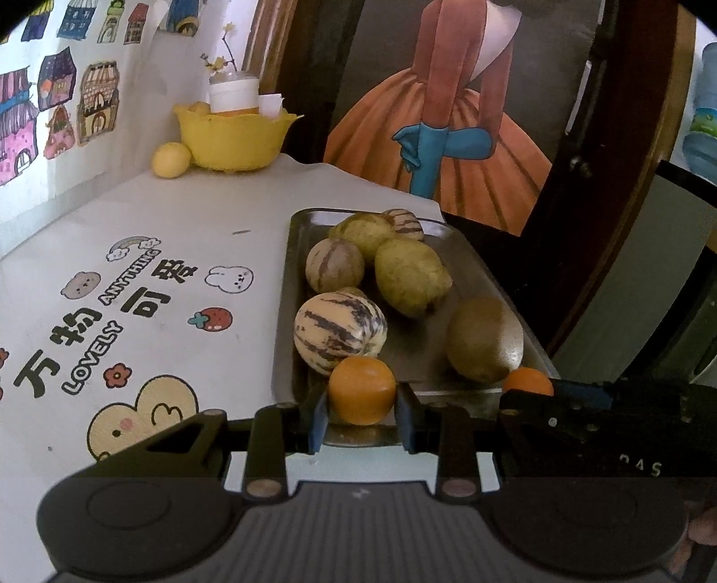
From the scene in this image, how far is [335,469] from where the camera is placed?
0.152 meters

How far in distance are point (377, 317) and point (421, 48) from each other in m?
0.764

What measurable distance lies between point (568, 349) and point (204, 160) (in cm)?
91.7

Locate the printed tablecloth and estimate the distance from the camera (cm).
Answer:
(157, 286), 22.4 cm

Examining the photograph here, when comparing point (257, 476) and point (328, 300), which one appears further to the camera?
point (328, 300)

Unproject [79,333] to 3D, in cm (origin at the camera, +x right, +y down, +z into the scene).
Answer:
(-18.8, 1.5, 16.3)

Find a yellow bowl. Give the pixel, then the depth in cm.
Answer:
(232,135), 39.8 cm

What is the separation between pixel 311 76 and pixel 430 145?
34.7cm

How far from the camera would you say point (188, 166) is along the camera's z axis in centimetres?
41.1

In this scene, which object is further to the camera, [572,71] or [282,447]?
[572,71]

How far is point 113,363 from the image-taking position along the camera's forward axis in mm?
158

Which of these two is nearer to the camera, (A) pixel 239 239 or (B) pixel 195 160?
(A) pixel 239 239

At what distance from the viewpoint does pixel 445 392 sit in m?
0.209

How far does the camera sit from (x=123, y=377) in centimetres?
15.3

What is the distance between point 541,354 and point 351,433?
17.2 cm

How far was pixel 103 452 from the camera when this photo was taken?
0.380 feet

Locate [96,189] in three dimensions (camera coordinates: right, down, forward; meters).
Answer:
(-0.342, -0.157, 0.306)

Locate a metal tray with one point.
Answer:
(287, 314)

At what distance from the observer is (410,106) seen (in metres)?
0.695

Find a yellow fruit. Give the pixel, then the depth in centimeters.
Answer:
[170,160], 38.2 centimeters

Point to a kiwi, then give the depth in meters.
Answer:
(484,339), 0.201 meters

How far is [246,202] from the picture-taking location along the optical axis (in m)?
0.384
